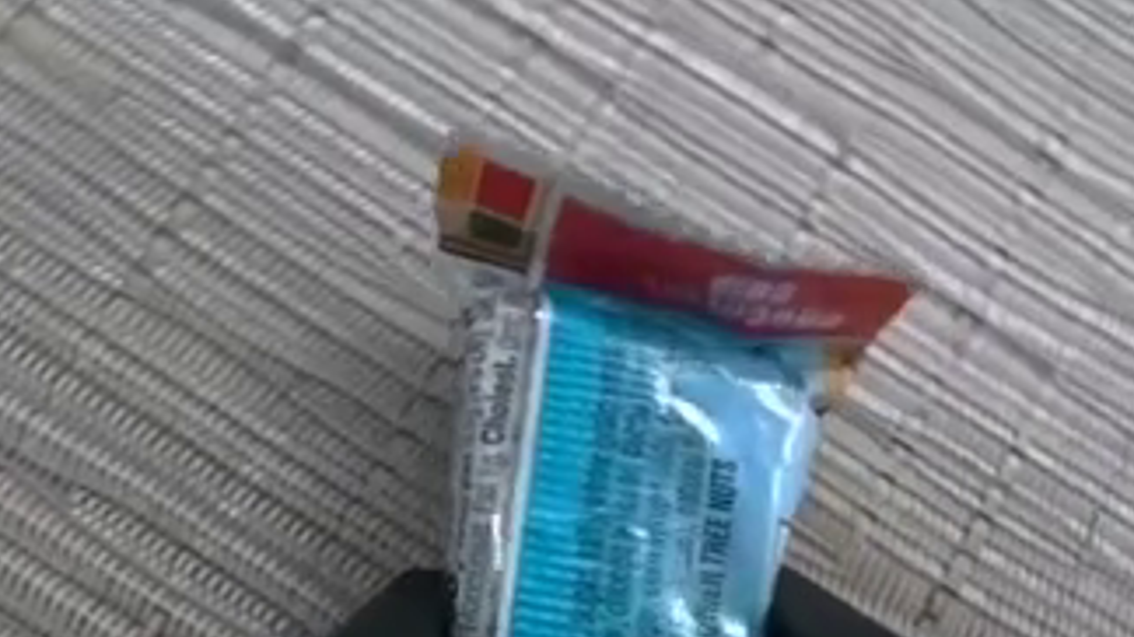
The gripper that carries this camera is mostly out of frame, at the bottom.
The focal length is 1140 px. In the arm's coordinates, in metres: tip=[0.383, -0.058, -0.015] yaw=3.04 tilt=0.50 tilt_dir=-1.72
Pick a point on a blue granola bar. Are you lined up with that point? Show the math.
Blue granola bar: pixel (617, 544)
Spot straight below the gripper: (582, 614)
Offset right in the picture ≈ 0.000 m
Offset up in the picture ≈ 0.006 m
Picture right, in the arm's axes = (cos(yaw), sin(yaw)) = (cos(3.04), sin(3.04)) = (-0.995, 0.101)
Picture up, in the arm's axes = (-sin(yaw), cos(yaw)) = (-0.101, -0.995)
Move = offset right × picture right + offset up × picture up = 0.000 × (-0.995, 0.101) + 0.006 × (-0.101, -0.995) = (-0.001, -0.006) m
Goal = tip + move = (0.383, -0.058) + (-0.001, -0.006) = (0.382, -0.064) m
Distance to move = √((-0.001)² + (-0.006)²) = 0.006 m
Lined up (within 0.02 m)? 0.006 < 0.02, so yes
